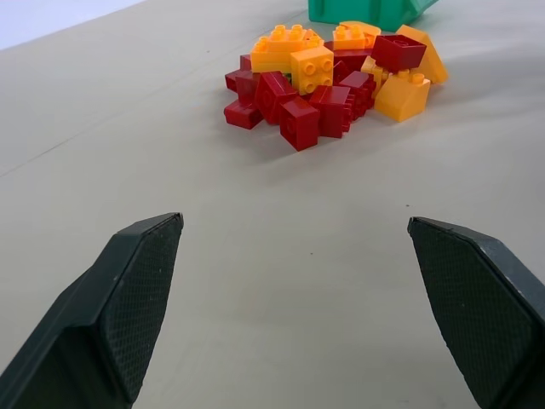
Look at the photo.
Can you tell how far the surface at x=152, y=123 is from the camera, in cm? Close to 29.8cm.
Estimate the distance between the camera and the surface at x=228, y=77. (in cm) Close to 30.9cm.
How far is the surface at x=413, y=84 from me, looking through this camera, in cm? Roughly 24.9cm from the viewpoint.
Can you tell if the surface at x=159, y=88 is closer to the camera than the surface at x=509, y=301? no
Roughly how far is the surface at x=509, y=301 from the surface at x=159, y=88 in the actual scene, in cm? About 36.5cm, straight-line.
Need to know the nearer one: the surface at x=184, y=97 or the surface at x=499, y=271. Pretty sure it's the surface at x=499, y=271.
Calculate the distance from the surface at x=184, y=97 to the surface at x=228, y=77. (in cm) It comes to 5.3cm.
